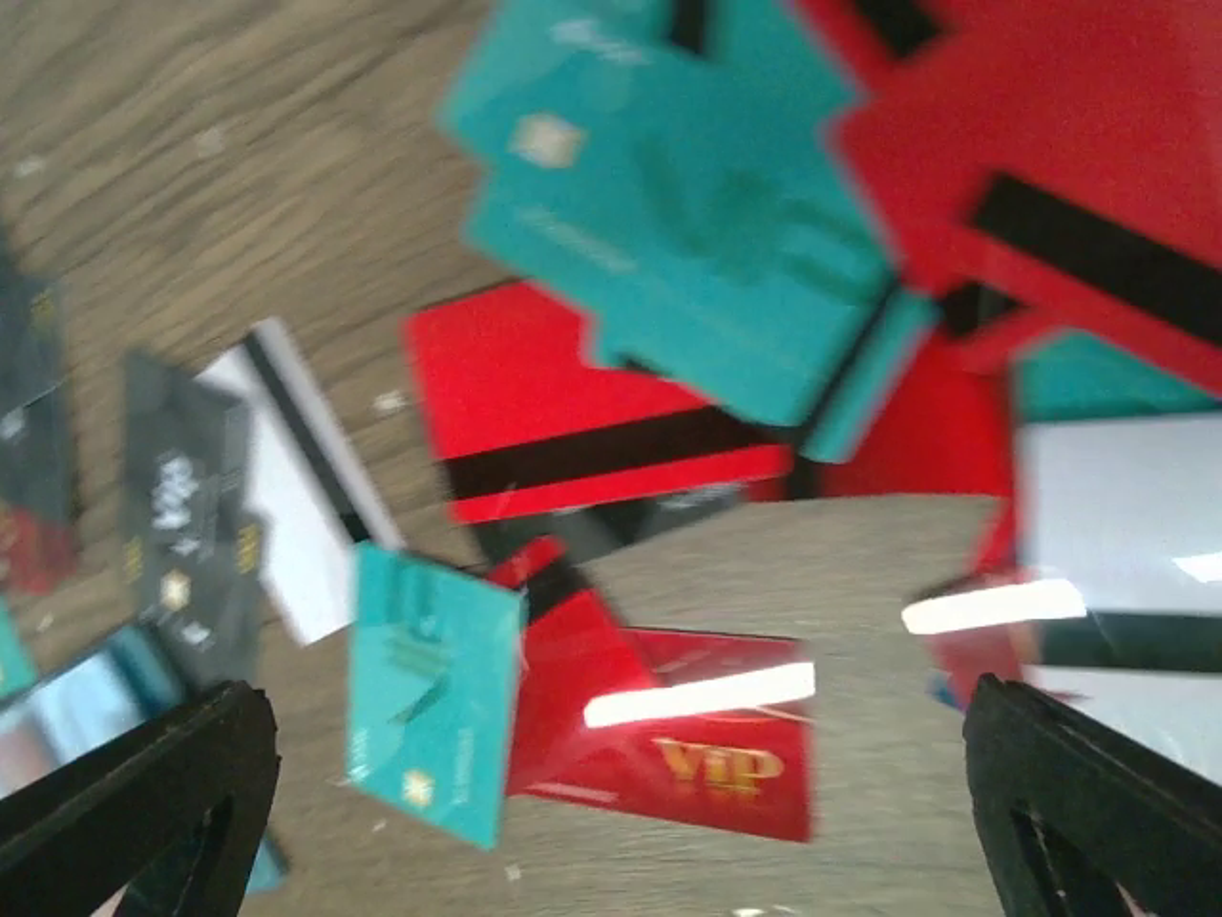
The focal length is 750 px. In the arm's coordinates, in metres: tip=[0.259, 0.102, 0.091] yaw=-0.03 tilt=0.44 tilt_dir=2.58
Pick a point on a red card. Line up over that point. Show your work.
Red card: pixel (537, 430)
Where the gripper would land: (753, 541)
Offset right in the image: about -0.053 m
Offset up in the image: about 0.022 m
Image right, in the arm's axes = (cos(yaw), sin(yaw)) = (cos(-0.03), sin(-0.03)) = (1.000, -0.030)
Image up, in the arm's axes = (-sin(yaw), cos(yaw)) = (0.030, 1.000)
Move = offset right * image right + offset up * image up = -0.053 * (1.000, -0.030) + 0.022 * (0.030, 1.000) = (-0.052, 0.024) m
Goal = tip + move = (0.259, 0.102) + (-0.052, 0.024) = (0.207, 0.126) m
Distance to move = sqrt((-0.052)^2 + 0.024^2) = 0.057 m
Lined up before the move (within 0.02 m)? 0.057 >= 0.02, so no
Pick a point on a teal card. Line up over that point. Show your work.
Teal card: pixel (434, 639)
Where the gripper would land: (753, 541)
Offset right in the image: about -0.088 m
Offset up in the image: about -0.040 m
Image right, in the arm's axes = (cos(yaw), sin(yaw)) = (cos(-0.03), sin(-0.03)) = (1.000, -0.030)
Image up, in the arm's axes = (-sin(yaw), cos(yaw)) = (0.030, 1.000)
Move = offset right * image right + offset up * image up = -0.088 * (1.000, -0.030) + (-0.040) * (0.030, 1.000) = (-0.089, -0.037) m
Goal = tip + move = (0.259, 0.102) + (-0.089, -0.037) = (0.170, 0.065) m
Distance to move = sqrt((-0.089)^2 + (-0.037)^2) = 0.096 m
Lined up before the move (within 0.02 m)? 0.096 >= 0.02, so no
